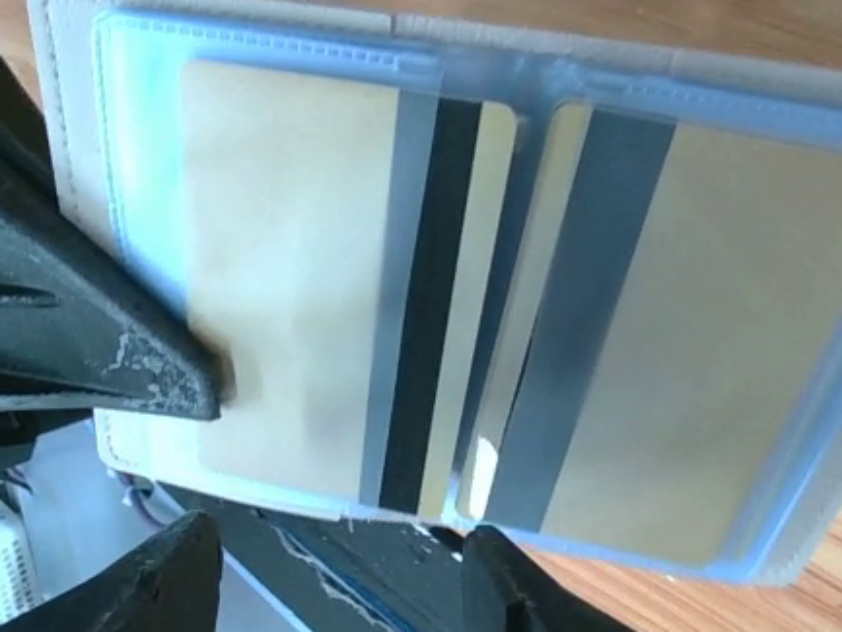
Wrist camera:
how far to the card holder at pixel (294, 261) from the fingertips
4.8 centimeters.
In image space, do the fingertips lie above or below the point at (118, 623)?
Above.
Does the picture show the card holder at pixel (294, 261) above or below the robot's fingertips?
Above.
